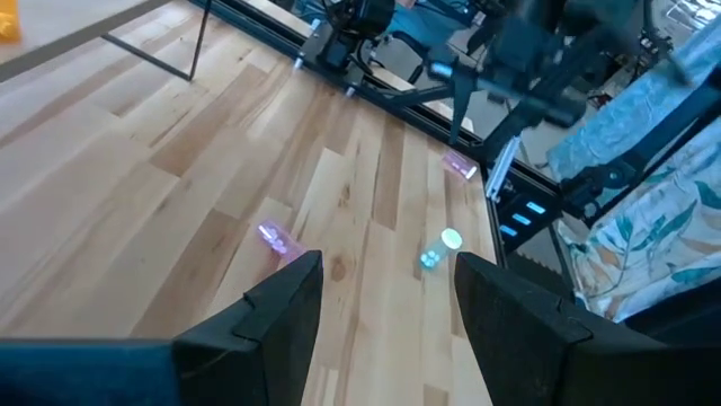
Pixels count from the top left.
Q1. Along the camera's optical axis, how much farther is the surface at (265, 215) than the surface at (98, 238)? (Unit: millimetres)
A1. 103 millimetres

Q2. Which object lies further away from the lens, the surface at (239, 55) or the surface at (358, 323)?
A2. the surface at (239, 55)

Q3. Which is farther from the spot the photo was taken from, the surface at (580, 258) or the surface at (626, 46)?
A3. the surface at (580, 258)

